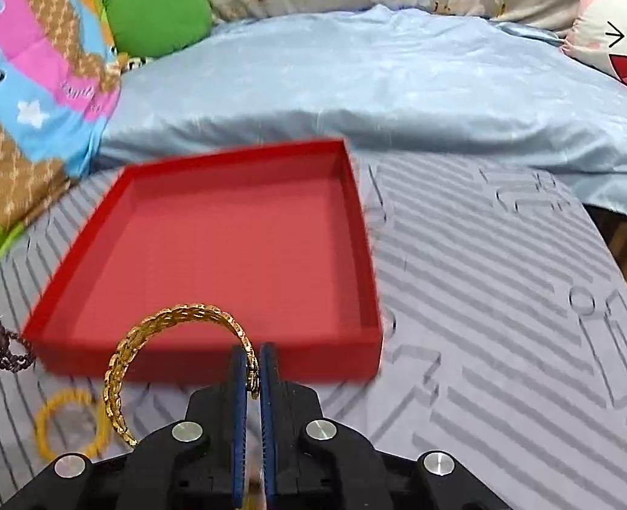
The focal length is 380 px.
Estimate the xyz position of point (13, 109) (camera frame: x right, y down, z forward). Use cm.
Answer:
(-45.5, -23.6, 41.7)

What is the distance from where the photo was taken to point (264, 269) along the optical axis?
306 millimetres

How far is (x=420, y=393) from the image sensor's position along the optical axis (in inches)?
8.46

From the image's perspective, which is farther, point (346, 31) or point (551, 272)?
point (346, 31)

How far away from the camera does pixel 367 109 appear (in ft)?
1.528

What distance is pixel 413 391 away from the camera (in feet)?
0.710

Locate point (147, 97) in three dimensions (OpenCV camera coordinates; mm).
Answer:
(-294, -293, 602)

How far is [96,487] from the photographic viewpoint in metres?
0.058

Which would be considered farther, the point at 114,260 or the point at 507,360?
the point at 114,260

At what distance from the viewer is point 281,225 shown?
34.6cm

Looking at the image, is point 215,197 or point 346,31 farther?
point 346,31

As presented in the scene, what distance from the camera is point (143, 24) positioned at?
33.89 inches

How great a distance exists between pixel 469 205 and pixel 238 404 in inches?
12.67

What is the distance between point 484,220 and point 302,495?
0.320m

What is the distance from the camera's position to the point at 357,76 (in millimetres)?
565

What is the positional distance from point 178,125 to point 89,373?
39.0cm

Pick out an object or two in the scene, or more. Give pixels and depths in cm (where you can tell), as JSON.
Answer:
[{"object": "mat", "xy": [496, 342], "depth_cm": 23.3}, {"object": "empty red tray", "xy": [106, 245], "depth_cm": 32.9}, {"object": "gold chain bangle", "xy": [155, 336]}, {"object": "green cushion", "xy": [155, 14], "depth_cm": 87.6}, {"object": "yellow bead bracelet", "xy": [70, 421]}]

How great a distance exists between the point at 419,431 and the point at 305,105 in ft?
1.392
